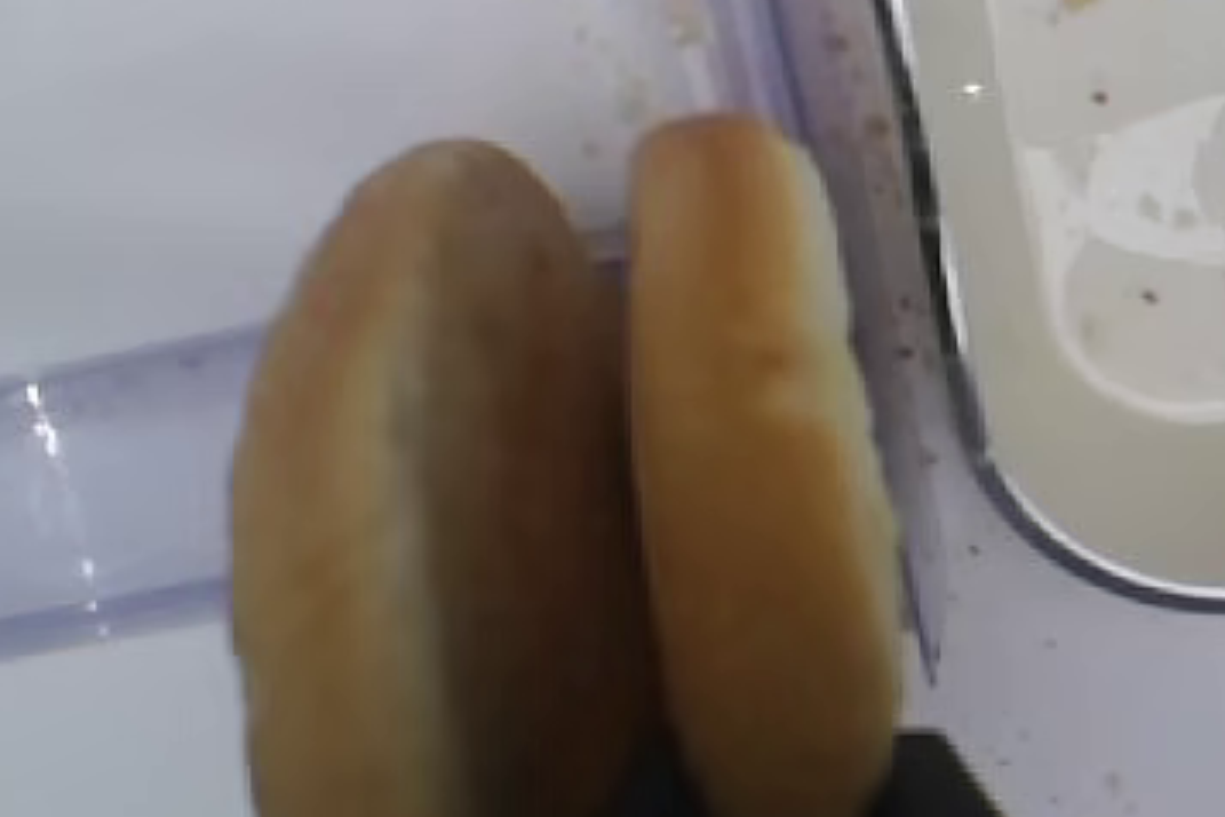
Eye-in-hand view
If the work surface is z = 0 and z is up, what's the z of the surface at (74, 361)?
0.0 cm
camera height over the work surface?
17.6 cm
